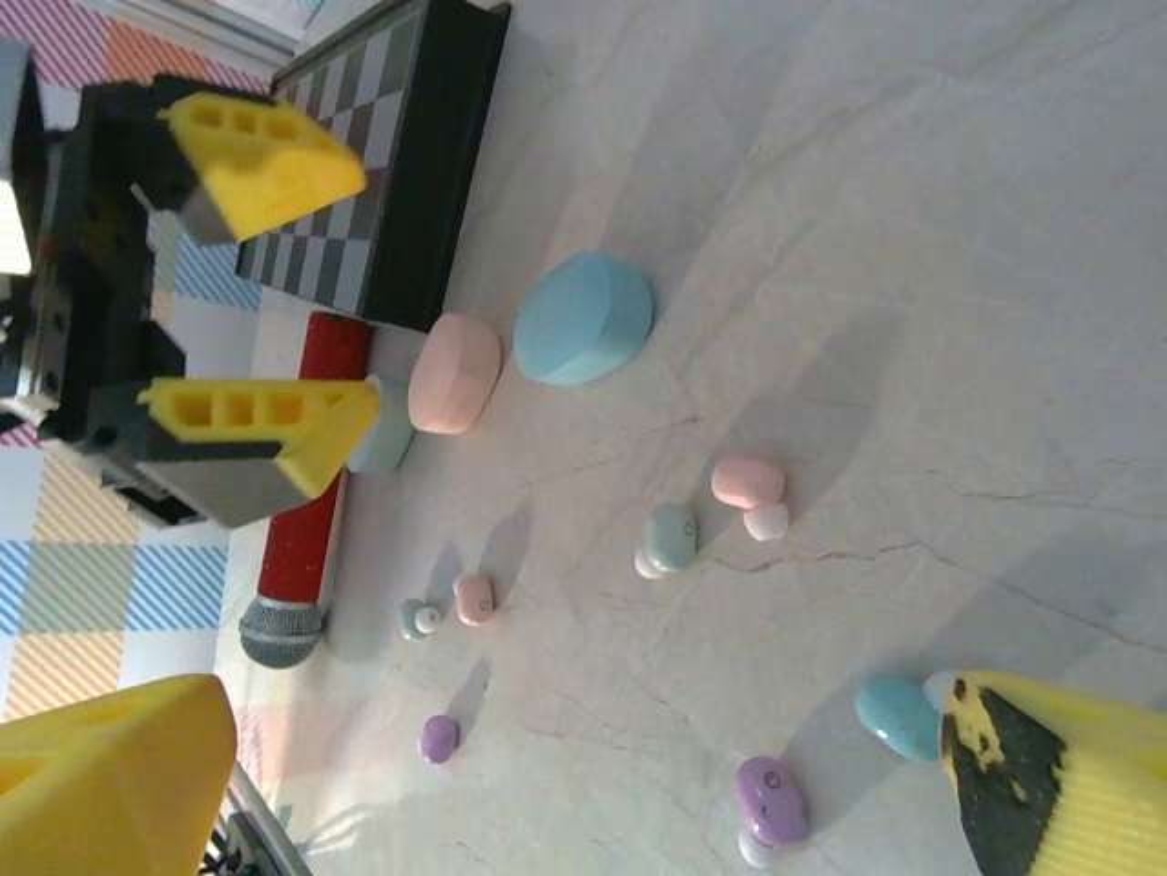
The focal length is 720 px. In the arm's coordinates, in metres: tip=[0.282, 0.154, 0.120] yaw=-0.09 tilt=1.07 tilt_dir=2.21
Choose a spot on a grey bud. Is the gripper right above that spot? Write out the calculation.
Grey bud: pixel (418, 619)
Going straight down, the gripper lands at: (964, 673)
Offset right in the image ~ -0.252 m
Offset up in the image ~ 0.015 m
Image right, in the arm's axes = (cos(yaw), sin(yaw)) = (cos(-0.09), sin(-0.09)) = (0.996, -0.090)
Image up, in the arm's axes = (-sin(yaw), cos(yaw)) = (0.090, 0.996)
Move = offset right * image right + offset up * image up = -0.252 * (0.996, -0.090) + 0.015 * (0.090, 0.996) = (-0.250, 0.038) m
New position = tip + move = (0.282, 0.154) + (-0.250, 0.038) = (0.032, 0.192) m
Length of the move = sqrt((-0.250)**2 + 0.038**2) = 0.253 m
Lined up (within 0.02 m)? 0.253 >= 0.02, so no
